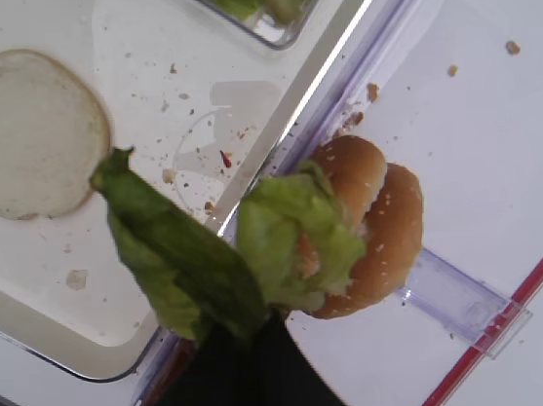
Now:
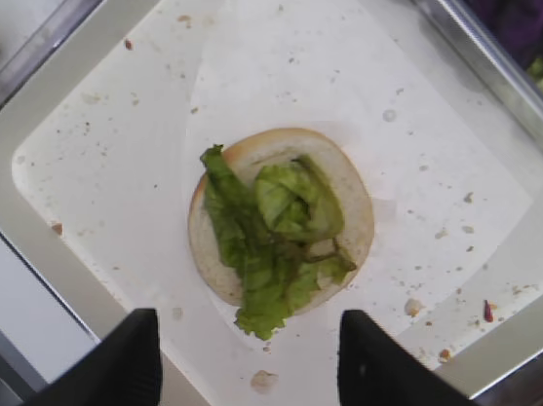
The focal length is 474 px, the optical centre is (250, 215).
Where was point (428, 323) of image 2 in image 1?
[186, 185]
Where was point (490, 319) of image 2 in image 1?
[230, 165]
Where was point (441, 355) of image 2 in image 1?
[205, 208]
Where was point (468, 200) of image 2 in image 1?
[173, 71]
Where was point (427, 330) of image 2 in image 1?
[187, 191]
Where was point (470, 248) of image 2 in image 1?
[192, 111]
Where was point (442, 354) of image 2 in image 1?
[206, 207]
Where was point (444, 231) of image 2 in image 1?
[165, 103]
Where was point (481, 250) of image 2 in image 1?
[200, 111]
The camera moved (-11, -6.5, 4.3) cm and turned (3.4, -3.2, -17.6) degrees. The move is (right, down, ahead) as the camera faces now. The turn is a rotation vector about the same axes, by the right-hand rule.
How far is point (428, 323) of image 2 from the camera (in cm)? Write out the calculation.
In image 1: (186, 185)
Lens distortion: small
With the camera's turn undone = (186, 185) rotated by (-3.4, 3.2, 17.6) degrees = (220, 199)
Disparity in x = 220 - 428 = -208 px
Pixels from centre = 220 - 250 = -30 px
Depth = (focal length · move right - pixels from centre · move ahead) / disparity = (474 · (-11) - (-30) · 4.3) / (-208) = (-5214 - (-129)) / (-208) = -5085 / (-208) = 24.4 cm
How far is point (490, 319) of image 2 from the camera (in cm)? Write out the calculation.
In image 1: (230, 165)
Lens distortion: small
With the camera's turn undone = (230, 165) rotated by (-3.4, 3.2, 17.6) degrees = (268, 193)
Disparity in x = 268 - 490 = -222 px
Pixels from centre = 268 - 250 = 18 px
Depth = (focal length · move right - pixels from centre · move ahead) / disparity = (474 · (-11) - 18 · 4.3) / (-222) = (-5214 - 77.4) / (-222) = -5291.4 / (-222) = 23.8 cm
